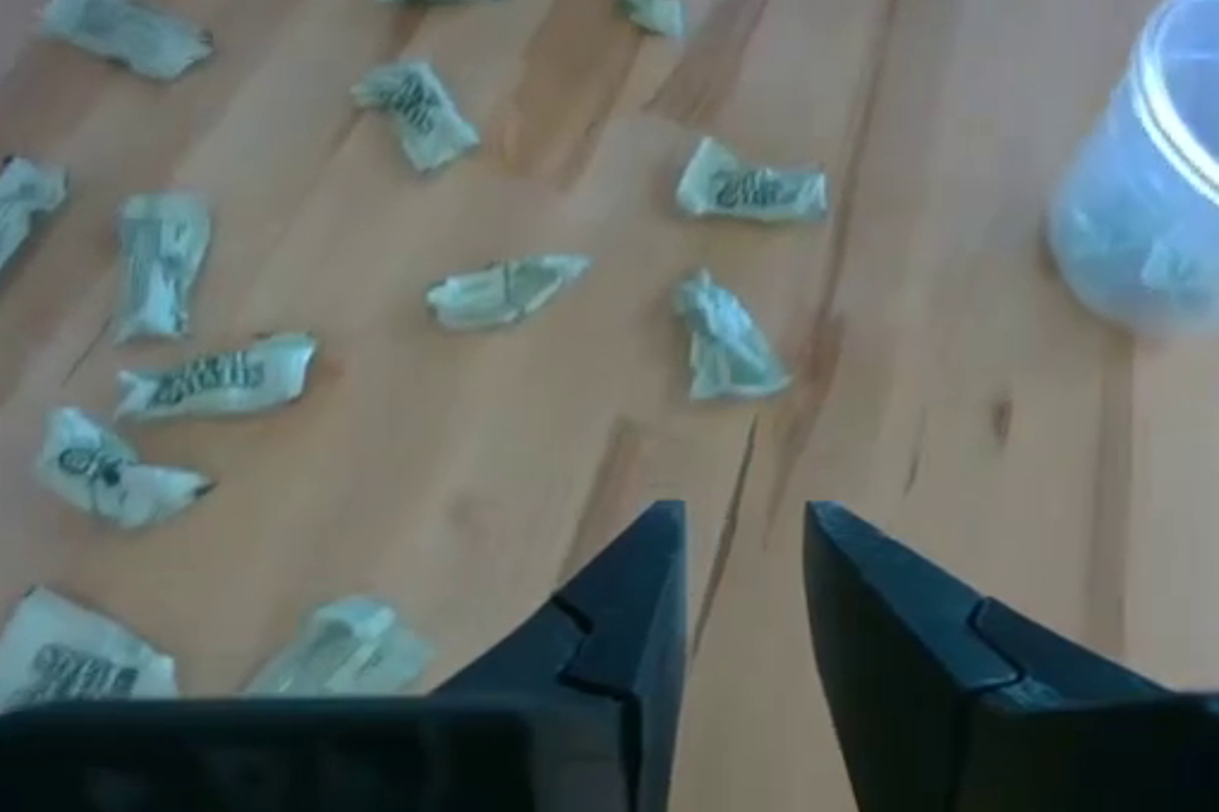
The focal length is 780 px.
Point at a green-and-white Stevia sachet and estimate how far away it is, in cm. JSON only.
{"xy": [726, 188], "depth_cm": 29.7}
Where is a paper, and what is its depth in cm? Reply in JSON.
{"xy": [65, 655], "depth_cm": 20.7}
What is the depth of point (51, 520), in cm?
22.3
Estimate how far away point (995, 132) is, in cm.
33.0
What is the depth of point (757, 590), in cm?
24.0
